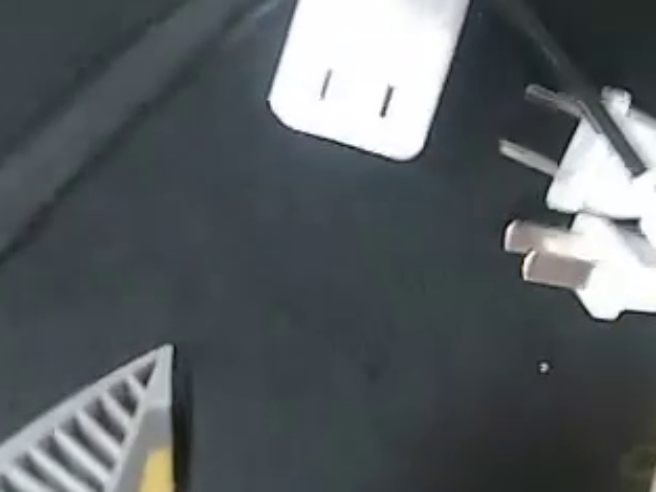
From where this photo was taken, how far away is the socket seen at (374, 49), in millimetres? 181 millimetres.
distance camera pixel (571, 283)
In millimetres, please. About 201 millimetres.
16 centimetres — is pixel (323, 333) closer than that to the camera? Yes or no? no
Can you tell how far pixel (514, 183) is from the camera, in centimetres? 20.0 centimetres, roughly.
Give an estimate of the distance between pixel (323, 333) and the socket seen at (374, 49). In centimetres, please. Around 6.2 centimetres, point to point.
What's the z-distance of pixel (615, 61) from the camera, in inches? Pixel (615, 61) sits about 7.7 inches away.
